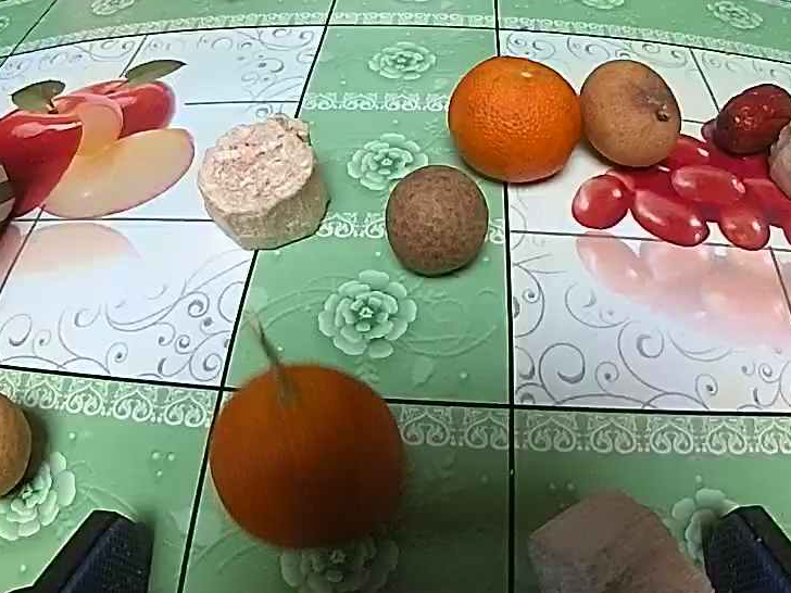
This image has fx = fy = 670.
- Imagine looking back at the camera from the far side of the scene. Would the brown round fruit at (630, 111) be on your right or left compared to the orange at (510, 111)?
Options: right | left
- left
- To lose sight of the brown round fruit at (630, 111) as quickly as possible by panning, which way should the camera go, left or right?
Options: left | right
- left
